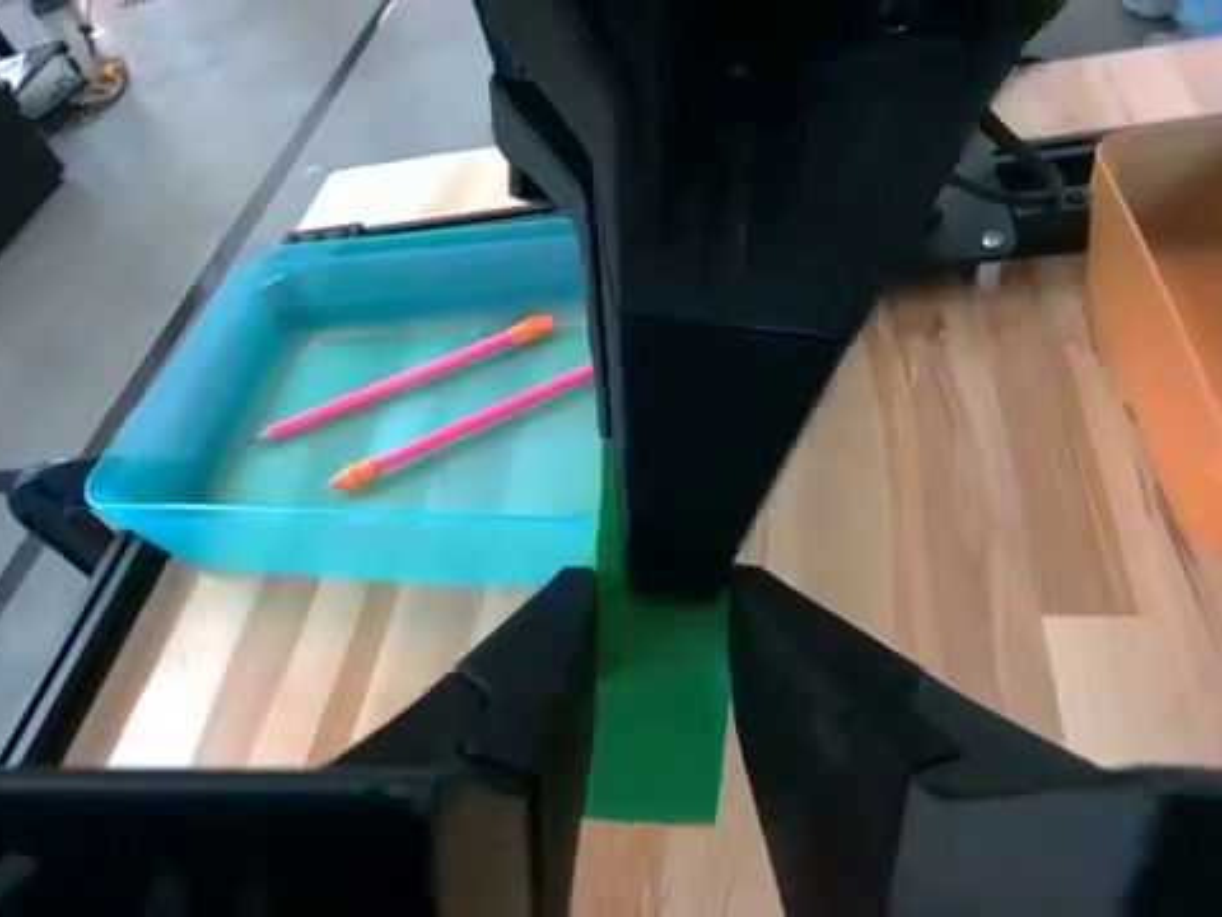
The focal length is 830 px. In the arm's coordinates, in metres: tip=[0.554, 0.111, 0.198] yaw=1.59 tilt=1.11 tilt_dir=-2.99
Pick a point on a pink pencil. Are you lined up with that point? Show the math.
Pink pencil: at (357, 475)
Spot straight below the gripper: (674, 610)
Error right in the picture: about -0.190 m
Error up in the picture: about 0.226 m
Picture right, in the arm's axes = (cos(yaw), sin(yaw)) = (cos(1.59), sin(1.59)) = (-0.019, 1.000)
Picture up, in the arm's axes = (-sin(yaw), cos(yaw)) = (-1.000, -0.019)
Move = error right * picture right + error up * picture up = -0.190 * (-0.019, 1.000) + 0.226 * (-1.000, -0.019) = (-0.222, -0.194) m
New position = tip + move = (0.554, 0.111) + (-0.222, -0.194) = (0.332, -0.083) m
Distance to move = sqrt((-0.222)^2 + (-0.194)^2) = 0.295 m
Lined up (within 0.02 m)? 0.295 >= 0.02, so no
